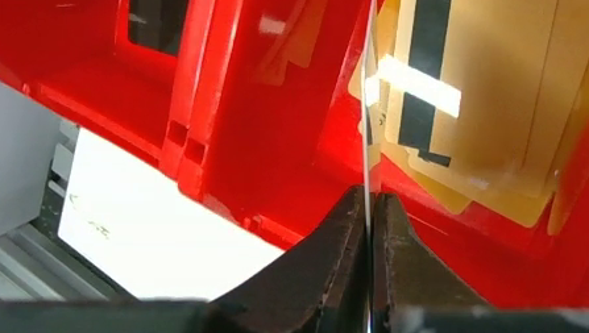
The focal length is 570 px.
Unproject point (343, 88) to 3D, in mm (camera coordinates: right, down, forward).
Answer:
(21, -32, 235)

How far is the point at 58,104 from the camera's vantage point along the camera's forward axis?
26.9 centimetres

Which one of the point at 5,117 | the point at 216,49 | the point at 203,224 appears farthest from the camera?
the point at 5,117

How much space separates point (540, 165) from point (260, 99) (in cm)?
10.2

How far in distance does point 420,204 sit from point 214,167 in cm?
9.1

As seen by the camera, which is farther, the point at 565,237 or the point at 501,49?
the point at 501,49

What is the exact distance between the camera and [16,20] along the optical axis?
0.252 metres

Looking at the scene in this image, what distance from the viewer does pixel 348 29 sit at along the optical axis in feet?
0.719

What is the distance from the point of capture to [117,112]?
263mm

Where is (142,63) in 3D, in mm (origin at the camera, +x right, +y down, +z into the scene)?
(-72, -50, 291)

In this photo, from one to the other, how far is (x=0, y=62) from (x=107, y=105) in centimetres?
4.4

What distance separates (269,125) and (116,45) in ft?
0.422

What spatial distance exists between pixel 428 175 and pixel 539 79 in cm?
5.7

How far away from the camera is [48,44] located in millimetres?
270

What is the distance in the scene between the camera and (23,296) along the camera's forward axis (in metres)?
0.414

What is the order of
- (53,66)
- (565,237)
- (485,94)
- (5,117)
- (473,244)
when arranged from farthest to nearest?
(5,117) > (53,66) > (473,244) > (485,94) > (565,237)

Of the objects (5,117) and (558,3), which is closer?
(558,3)

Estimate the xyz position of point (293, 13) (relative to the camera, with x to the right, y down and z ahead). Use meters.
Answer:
(0.000, -0.049, 0.182)

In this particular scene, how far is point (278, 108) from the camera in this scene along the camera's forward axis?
0.674 ft

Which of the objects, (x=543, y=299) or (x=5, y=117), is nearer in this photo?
(x=543, y=299)

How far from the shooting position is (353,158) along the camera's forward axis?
24.4cm

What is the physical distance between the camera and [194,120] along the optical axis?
0.181m

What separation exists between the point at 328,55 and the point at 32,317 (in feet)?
0.625
